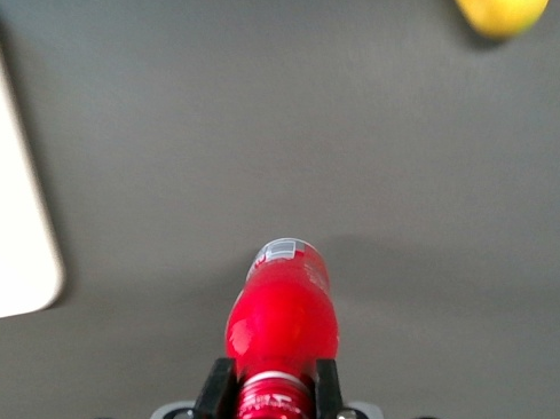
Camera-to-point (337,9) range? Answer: 33.9 cm.
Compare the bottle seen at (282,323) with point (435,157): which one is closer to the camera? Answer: The bottle seen at (282,323).
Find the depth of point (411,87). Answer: 34.2 cm.
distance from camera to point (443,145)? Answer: 34.6 cm.
